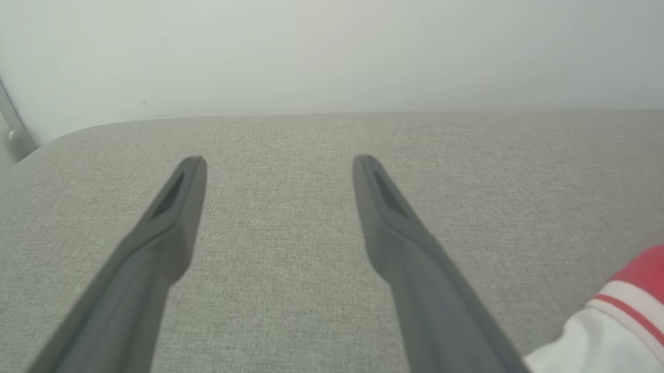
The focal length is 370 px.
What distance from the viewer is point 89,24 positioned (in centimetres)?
54.9

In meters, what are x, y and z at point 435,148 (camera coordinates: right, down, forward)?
(0.096, -0.036, 0.358)

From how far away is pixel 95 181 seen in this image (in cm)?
33.1

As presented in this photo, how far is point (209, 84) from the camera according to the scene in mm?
618

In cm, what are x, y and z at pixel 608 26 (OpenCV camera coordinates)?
(41.0, -23.7, 55.2)

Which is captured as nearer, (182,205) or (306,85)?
(182,205)

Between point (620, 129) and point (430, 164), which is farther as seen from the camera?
point (620, 129)

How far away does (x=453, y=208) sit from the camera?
0.943ft

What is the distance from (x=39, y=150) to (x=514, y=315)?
51.0 centimetres

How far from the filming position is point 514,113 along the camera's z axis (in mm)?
425

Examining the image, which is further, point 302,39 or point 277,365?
point 302,39

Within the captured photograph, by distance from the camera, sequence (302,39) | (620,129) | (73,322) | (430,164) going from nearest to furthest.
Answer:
(73,322) → (430,164) → (620,129) → (302,39)

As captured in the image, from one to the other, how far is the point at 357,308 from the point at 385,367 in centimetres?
3.4

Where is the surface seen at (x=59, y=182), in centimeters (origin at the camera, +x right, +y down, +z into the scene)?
(-26.6, -0.2, 33.6)

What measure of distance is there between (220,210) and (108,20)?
476 mm

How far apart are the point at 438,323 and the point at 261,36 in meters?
0.58

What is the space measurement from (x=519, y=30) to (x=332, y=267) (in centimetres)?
50.7

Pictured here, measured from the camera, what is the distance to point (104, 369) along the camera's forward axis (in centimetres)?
5.6

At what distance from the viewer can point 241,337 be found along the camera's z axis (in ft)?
0.69

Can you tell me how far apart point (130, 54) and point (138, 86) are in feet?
0.19

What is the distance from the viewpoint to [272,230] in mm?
272

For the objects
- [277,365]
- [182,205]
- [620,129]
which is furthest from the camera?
[620,129]

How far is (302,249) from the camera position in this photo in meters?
0.26
